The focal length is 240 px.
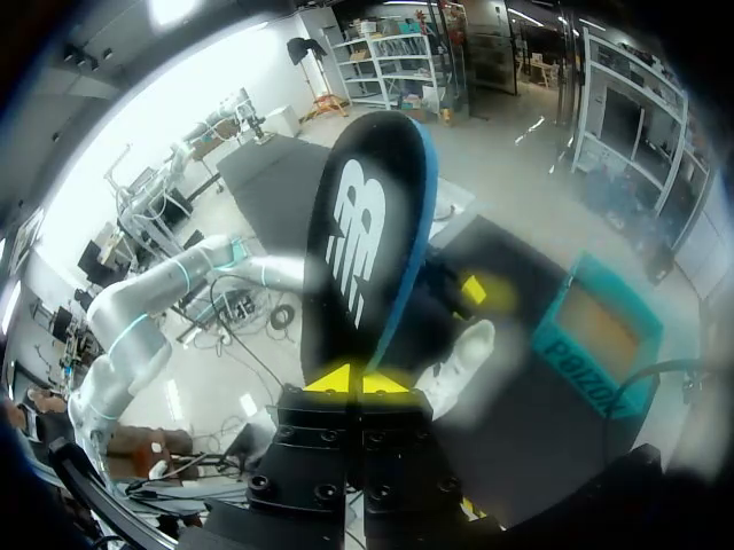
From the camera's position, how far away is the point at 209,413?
142.8 centimetres

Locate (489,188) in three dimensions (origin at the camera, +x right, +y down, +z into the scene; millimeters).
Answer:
(1241, -856, 1967)

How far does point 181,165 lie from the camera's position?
101.7cm

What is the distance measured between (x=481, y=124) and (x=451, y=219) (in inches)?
126.63

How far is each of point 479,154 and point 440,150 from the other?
47.6 centimetres

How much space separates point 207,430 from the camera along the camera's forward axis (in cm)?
134.5

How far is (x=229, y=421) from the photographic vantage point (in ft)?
4.460

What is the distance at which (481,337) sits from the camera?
0.505m

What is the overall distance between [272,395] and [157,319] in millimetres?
2121

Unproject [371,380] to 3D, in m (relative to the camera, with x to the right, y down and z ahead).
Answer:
(0.005, 0.046, 0.101)

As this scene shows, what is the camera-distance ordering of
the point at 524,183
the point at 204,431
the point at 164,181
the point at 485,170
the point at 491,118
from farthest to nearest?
the point at 491,118
the point at 485,170
the point at 524,183
the point at 204,431
the point at 164,181

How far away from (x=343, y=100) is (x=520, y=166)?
12.933 feet

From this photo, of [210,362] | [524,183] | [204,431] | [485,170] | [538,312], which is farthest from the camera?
[485,170]

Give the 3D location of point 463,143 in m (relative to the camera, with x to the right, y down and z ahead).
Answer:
(1.296, -1.663, 2.469)

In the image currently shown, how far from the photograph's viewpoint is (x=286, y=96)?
3.467m

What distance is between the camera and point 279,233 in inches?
41.47

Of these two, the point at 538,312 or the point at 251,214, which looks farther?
the point at 251,214

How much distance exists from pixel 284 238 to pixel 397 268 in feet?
3.285

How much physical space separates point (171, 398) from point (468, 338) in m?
2.515

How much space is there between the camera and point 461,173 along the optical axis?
217.7cm

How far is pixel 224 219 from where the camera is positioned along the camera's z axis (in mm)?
2937

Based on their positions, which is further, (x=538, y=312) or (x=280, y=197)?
(x=280, y=197)
